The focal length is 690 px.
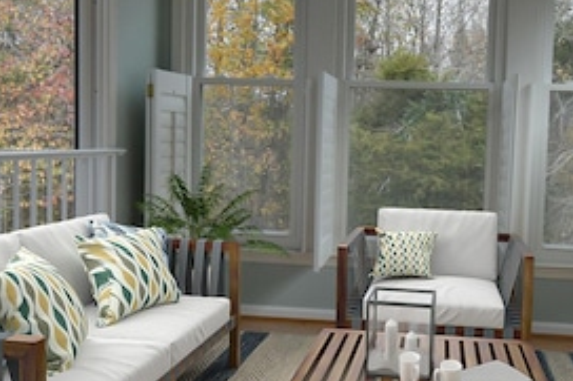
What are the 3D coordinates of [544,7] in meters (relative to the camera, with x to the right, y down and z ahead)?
(1.55, -1.10, 4.01)

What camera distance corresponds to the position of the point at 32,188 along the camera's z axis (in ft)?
10.8

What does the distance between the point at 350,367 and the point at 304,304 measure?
2063 mm

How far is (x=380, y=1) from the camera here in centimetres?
429

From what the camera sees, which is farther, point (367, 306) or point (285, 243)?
point (285, 243)

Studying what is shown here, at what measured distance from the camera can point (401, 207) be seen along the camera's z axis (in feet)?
14.2

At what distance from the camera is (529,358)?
2.47m

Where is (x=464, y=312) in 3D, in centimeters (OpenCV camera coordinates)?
(84, 57, 317)

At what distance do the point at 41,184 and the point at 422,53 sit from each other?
231 centimetres

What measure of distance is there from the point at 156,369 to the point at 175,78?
7.24ft

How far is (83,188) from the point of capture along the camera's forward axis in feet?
12.6

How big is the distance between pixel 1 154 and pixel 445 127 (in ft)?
8.19

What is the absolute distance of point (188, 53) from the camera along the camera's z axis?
4.56m

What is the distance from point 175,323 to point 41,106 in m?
1.43

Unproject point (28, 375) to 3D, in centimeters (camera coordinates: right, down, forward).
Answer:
(-64, 47, 183)

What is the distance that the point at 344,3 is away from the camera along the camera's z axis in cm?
431

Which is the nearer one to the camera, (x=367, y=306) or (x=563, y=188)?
(x=367, y=306)

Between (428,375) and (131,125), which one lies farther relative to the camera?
(131,125)

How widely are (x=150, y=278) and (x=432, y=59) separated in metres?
2.27

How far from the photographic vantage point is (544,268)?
411 cm

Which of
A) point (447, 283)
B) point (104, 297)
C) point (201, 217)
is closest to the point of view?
point (104, 297)

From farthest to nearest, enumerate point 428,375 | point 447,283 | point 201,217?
point 201,217 > point 447,283 > point 428,375

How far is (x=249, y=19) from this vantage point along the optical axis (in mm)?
4473
